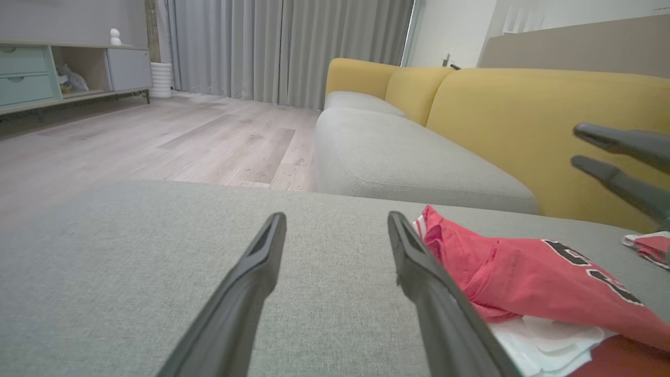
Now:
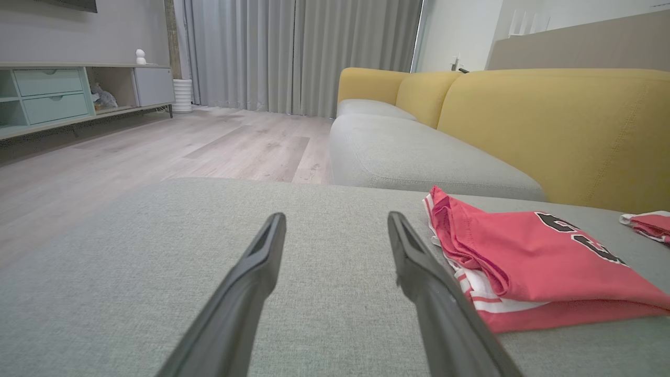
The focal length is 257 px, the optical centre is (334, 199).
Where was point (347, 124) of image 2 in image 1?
[334, 119]
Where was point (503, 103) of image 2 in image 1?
[496, 104]
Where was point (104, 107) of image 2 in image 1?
[73, 90]
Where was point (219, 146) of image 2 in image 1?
[198, 137]
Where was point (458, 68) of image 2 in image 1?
[450, 64]
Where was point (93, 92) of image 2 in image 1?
[61, 74]
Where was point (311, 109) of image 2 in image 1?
[298, 100]
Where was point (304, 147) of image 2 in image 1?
[289, 140]
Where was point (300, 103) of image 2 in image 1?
[287, 93]
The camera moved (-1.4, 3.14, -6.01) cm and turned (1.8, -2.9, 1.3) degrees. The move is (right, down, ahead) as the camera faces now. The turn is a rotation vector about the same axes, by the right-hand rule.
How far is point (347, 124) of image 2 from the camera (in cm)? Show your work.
Same point in image 1: (334, 119)
Lens distortion: small
Without the rotation = (334, 119) rotated by (-1.8, 2.9, -1.3) degrees = (345, 128)
Disparity in y = 128 - 124 = 4 px, too small to triangulate
Depth ~ 124.3 cm
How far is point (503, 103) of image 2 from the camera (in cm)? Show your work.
Same point in image 1: (496, 104)
Lens distortion: small
Without the rotation = (496, 104) rotated by (-1.8, 2.9, -1.3) degrees = (511, 106)
Disparity in x = 511 - 503 = 8 px, too small to triangulate
Depth ~ 100.2 cm
